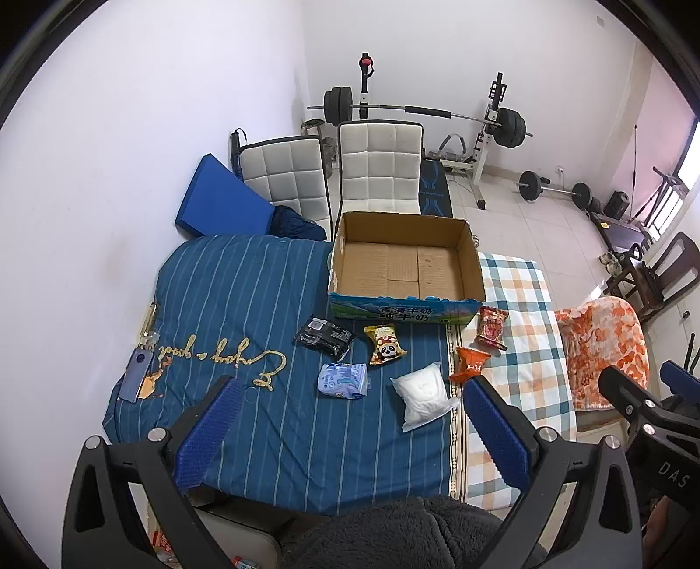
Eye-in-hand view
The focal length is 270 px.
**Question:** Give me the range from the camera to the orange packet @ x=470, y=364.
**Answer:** Depth: 54.0cm.

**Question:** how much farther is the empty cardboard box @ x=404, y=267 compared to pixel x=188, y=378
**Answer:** I'd say 17.3cm.

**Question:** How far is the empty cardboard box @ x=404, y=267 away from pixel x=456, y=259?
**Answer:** About 16.3cm, straight-line.

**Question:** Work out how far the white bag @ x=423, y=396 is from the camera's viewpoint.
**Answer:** It's 49.7cm away.

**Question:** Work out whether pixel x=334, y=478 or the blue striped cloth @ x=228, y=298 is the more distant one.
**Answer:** The blue striped cloth @ x=228, y=298, by depth.

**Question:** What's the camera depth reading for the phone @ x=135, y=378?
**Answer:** It's about 53.0cm away.

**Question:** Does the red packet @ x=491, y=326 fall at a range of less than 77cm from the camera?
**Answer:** Yes.

